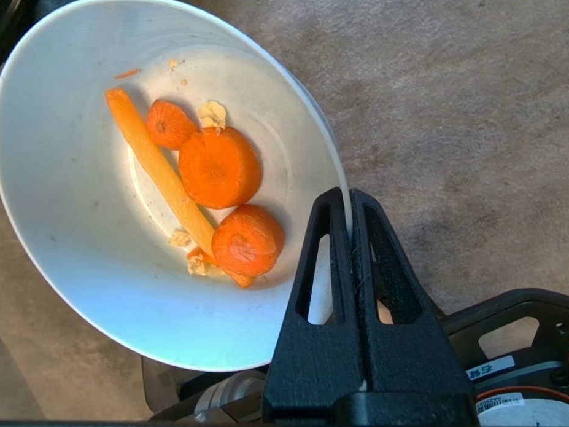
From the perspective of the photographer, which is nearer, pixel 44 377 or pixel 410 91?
pixel 410 91

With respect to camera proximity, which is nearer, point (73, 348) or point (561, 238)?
point (561, 238)

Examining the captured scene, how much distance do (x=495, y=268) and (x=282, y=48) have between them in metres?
0.561

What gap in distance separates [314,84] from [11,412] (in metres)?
1.233

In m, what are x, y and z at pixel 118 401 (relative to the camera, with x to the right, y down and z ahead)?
(-0.435, 0.494, 1.064)

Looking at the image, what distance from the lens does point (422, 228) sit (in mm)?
726

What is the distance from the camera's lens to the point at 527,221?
674mm

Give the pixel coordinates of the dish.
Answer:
(104, 195)

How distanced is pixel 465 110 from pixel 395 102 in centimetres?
11.9

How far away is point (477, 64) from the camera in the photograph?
0.624m

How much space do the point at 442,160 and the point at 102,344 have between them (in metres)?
0.905

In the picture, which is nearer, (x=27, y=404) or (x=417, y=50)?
(x=417, y=50)

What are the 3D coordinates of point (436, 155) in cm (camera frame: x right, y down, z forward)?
(27.1, -10.2, 68.2)

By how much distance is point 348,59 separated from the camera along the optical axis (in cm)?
67.1

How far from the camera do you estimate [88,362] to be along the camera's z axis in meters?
1.042

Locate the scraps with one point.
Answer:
[209,190]

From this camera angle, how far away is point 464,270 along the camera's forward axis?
0.728m

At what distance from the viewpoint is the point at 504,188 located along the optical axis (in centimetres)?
66.8

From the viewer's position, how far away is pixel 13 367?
111.4 cm
